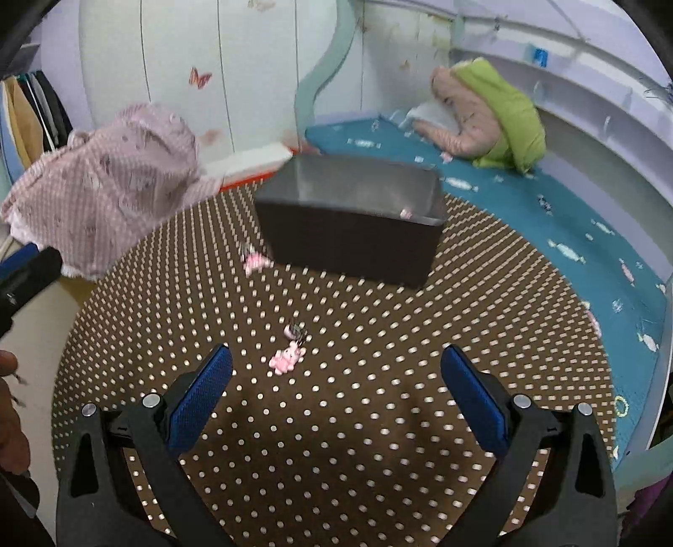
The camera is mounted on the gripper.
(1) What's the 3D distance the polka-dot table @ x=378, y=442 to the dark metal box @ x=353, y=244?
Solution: 13.7 cm
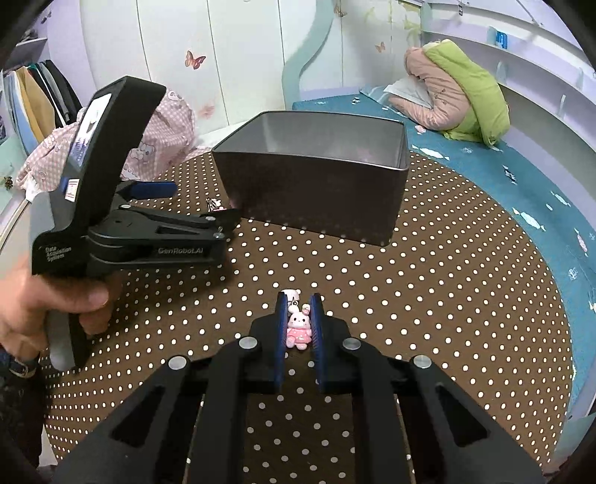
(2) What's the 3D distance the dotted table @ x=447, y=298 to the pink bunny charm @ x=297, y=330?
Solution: 10.7 cm
